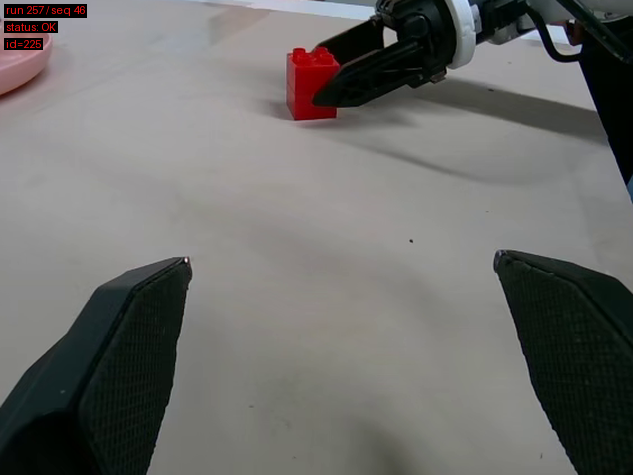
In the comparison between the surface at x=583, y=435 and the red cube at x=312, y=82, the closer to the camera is the surface at x=583, y=435.
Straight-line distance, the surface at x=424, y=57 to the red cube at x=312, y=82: 7.3 centimetres.
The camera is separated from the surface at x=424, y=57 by 28.4 centimetres.
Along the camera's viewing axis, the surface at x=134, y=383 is 6.8 centimetres out.
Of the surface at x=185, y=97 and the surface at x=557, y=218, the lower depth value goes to the surface at x=557, y=218.
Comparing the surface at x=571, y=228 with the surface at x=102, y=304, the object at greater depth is the surface at x=571, y=228.
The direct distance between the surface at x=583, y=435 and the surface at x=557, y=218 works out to 18.6 centimetres.
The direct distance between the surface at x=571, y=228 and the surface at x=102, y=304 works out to 22.7 centimetres.
